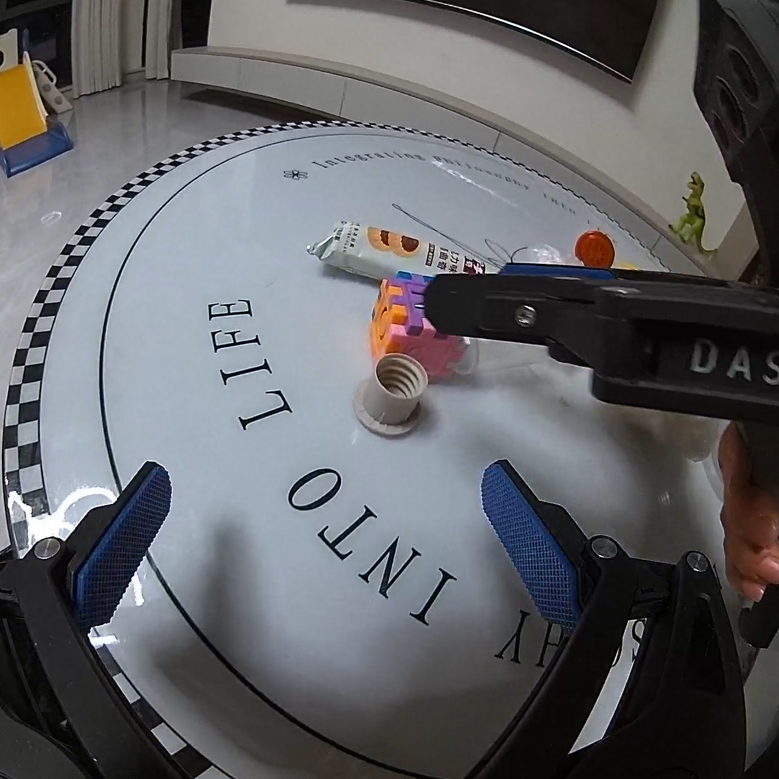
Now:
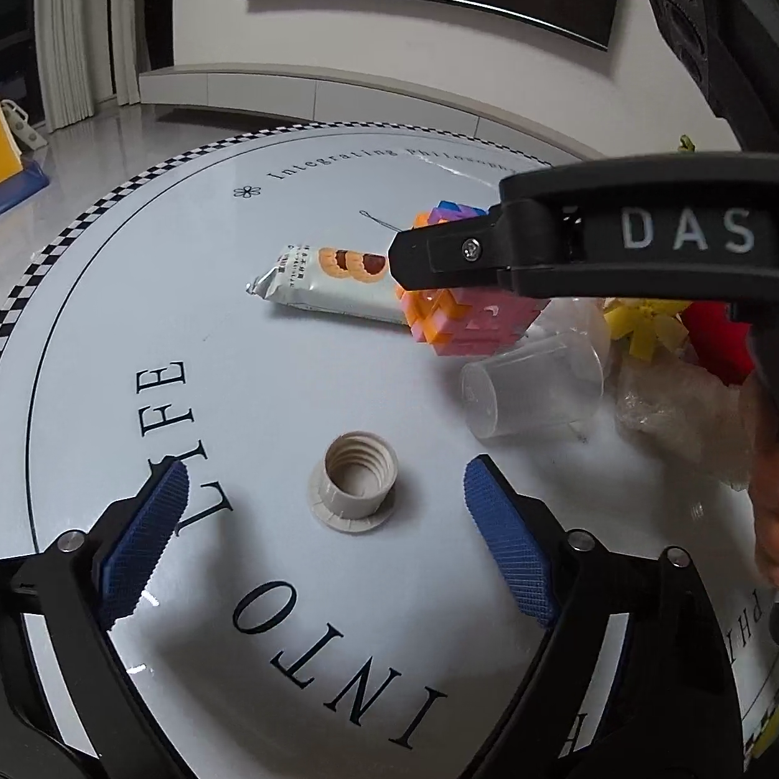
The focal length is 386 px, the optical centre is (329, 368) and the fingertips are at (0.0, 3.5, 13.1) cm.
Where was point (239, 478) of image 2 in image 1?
[298, 388]
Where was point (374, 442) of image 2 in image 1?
[408, 363]
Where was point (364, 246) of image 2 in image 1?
[401, 231]
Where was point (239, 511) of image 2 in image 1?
[297, 413]
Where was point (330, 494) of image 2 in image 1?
[371, 404]
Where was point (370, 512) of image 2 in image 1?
[402, 419]
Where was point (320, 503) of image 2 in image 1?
[363, 410]
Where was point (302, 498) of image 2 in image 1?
[349, 405]
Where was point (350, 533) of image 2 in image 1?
[385, 435]
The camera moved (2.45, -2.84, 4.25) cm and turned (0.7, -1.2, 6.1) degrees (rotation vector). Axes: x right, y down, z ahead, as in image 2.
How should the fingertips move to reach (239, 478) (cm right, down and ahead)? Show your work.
Same point in image 1: (298, 388)
Lens distortion: small
Corrected for the turn = (298, 388) rotated by (-0.7, 1.2, -6.1) degrees = (309, 395)
Shift in y = 395 − 478 = -83 px
Pixels from centre = 395 − 368 = 27 px
Depth = (focal length × move down − pixels from centre × move ahead) / shift = (386 × (-2.84) − 27 × 4.25) / (-83) = (-1096.24 − 114.75) / (-83) = -1210.99 / (-83) = 14.6 cm
Right of the camera ≈ -3.6 cm
Down from the camera ≈ 4.4 cm
From the fingertips = (right, down, depth) − fingertips = (-3.6, 4.4, 14.6) − (0.0, 3.5, 13.1) = (-3.6, 0.9, 1.5) cm
Would the fingertips close on that exact spot? maybe
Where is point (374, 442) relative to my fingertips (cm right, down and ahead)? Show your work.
Same point in image 1: (408, 363)
Lens distortion: small
Corrected for the turn = (408, 363) rotated by (-0.7, 1.2, -6.1) degrees = (416, 359)
Shift in y = 359 − 442 = -83 px
Pixels from centre = 359 − 368 = -9 px
Depth = (focal length × move down − pixels from centre × move ahead) / shift = (386 × (-2.84) − (-9) × 4.25) / (-83) = (-1096.24 − (-38.25)) / (-83) = -1057.99 / (-83) = 12.7 cm
Right of the camera = (x − centre x) × depth / focal length = (374 − 329) × 12.7 / 386 = 1.5 cm
Down from the camera = (y − centre y) × depth / focal length = (442 − 368) × 12.7 / 386 = 2.4 cm
From the fingertips = (right, down, depth) − fingertips = (1.5, 2.4, 12.7) − (0.0, 3.5, 13.1) = (1.5, -1.1, -0.4) cm
Would the fingertips close on that exact spot? maybe
